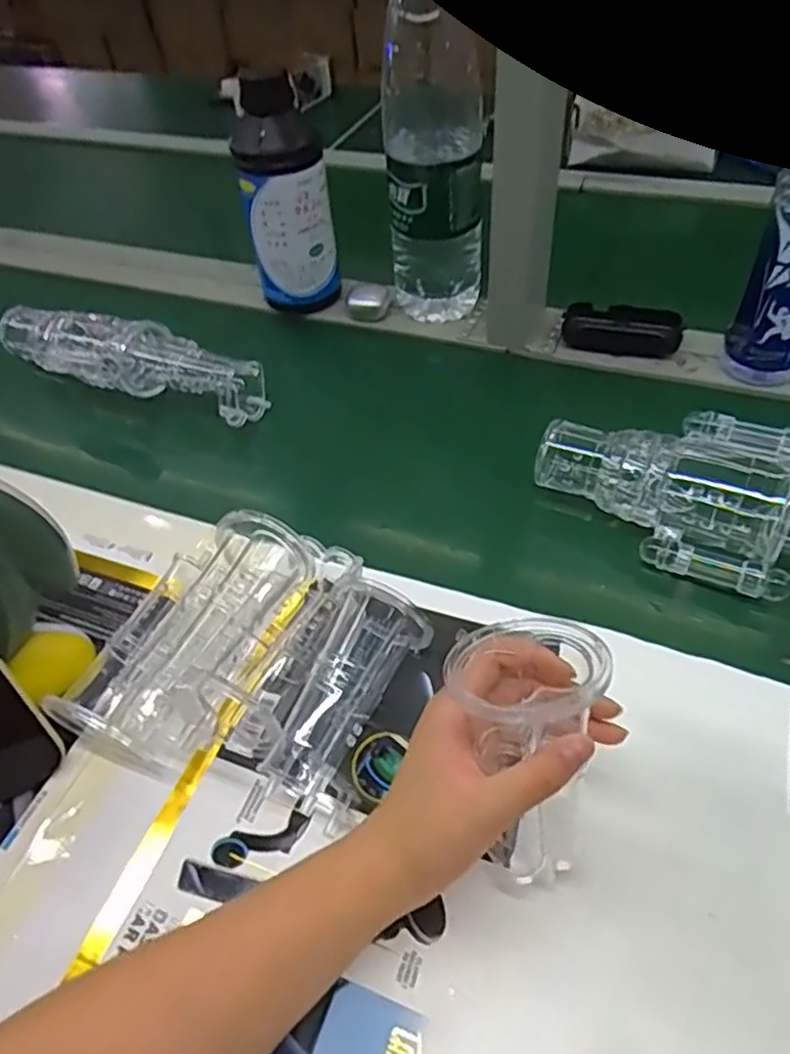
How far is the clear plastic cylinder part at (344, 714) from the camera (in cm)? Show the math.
Edges: (374, 583), (251, 823)
True span ≈ 16.4 cm
Apparent span = √((374 − 251)² + (823 − 583)²) = 270 px
Focal length ≈ 680 px
Distance = focal length × true span ÷ apparent span = 680 × 16.4 ÷ 270 = 41.3 cm
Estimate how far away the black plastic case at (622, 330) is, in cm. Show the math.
Edges: (561, 325), (682, 336)
True span ≈ 12.1 cm
Apparent span = √((682 − 561)² + (336 − 325)²) = 121 px
Distance = focal length × true span ÷ apparent span = 680 × 12.1 ÷ 121 = 68.0 cm
